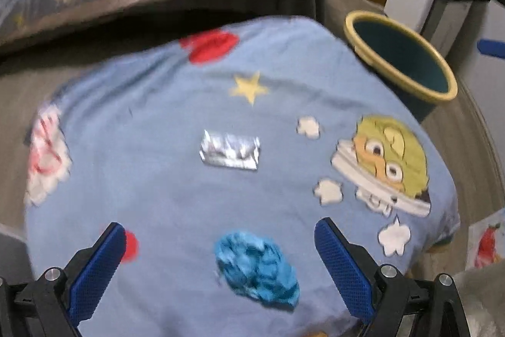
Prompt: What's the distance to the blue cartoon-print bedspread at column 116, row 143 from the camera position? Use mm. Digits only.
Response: 253

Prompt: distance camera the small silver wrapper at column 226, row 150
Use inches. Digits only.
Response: 9.6

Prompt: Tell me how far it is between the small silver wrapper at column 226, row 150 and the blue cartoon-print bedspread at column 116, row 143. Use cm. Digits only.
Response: 12.7

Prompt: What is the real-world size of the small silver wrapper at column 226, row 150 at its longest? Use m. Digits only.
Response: 0.062

